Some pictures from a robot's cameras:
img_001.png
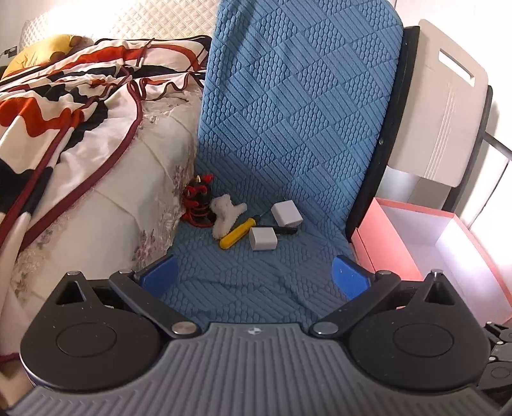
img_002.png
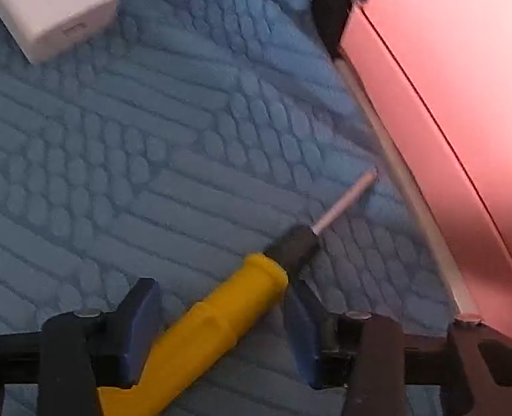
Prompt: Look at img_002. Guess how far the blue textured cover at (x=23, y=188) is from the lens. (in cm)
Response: 17.8

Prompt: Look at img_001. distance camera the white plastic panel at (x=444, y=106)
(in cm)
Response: 37.4

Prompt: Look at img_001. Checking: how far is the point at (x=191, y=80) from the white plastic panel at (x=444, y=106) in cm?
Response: 68.2

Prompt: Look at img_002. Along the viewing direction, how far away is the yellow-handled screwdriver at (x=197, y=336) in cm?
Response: 14.0

